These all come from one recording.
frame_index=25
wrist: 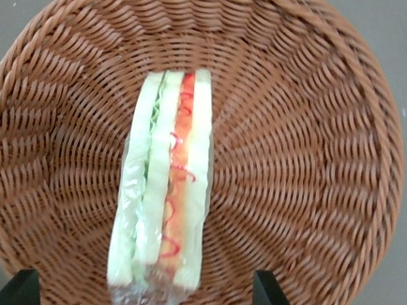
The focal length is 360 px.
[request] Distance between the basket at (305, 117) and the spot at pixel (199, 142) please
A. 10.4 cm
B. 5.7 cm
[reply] A
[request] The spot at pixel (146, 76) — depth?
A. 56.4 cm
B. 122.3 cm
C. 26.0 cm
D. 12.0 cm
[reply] C
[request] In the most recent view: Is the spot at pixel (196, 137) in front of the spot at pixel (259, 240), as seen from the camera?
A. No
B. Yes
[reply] B
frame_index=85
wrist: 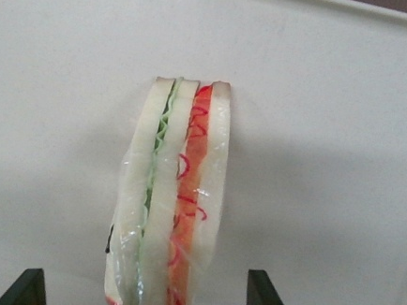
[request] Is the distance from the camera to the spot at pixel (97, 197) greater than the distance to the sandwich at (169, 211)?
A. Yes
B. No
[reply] A
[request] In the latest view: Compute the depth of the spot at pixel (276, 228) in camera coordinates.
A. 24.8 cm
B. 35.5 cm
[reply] A
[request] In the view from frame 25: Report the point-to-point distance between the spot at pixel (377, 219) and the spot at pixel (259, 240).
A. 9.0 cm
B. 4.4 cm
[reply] A
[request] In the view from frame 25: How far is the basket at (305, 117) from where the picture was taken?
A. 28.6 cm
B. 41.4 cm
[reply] A
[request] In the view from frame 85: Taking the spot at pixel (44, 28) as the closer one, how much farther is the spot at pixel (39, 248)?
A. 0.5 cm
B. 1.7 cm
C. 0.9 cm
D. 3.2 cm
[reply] D
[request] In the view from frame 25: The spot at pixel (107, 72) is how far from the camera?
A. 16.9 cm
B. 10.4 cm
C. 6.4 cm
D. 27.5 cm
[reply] D
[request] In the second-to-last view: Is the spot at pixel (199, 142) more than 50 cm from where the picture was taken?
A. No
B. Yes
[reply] A
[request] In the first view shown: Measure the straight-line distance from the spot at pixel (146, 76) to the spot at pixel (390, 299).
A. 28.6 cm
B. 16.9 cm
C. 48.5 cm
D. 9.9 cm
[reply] A
